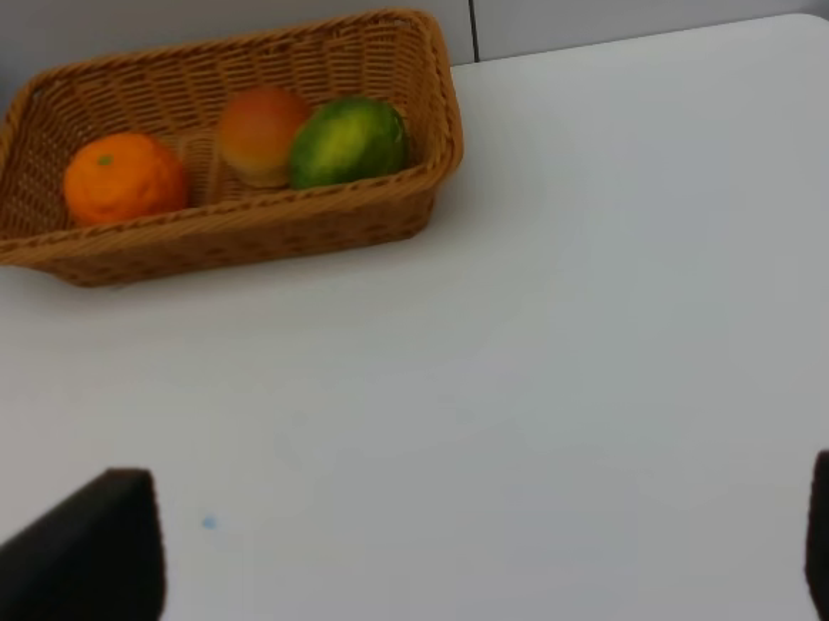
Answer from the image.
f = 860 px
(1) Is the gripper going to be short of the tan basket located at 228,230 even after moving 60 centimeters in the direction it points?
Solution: no
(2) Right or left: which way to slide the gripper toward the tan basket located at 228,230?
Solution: left
